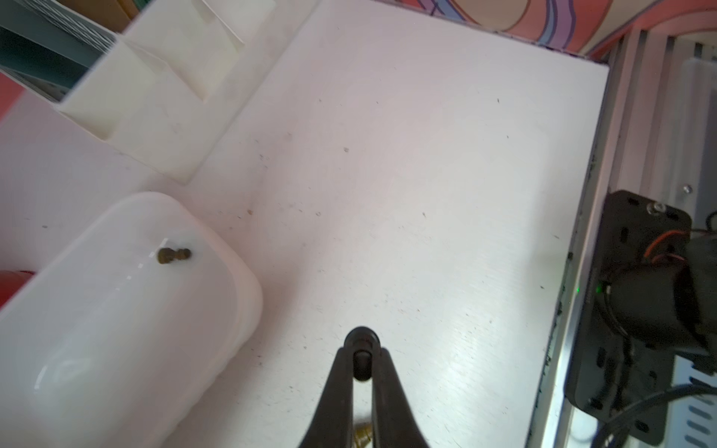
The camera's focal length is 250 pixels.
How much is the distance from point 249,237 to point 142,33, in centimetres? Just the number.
20.9
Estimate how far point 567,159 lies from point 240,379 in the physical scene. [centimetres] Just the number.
39.5
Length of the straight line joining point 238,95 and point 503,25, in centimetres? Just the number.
36.9
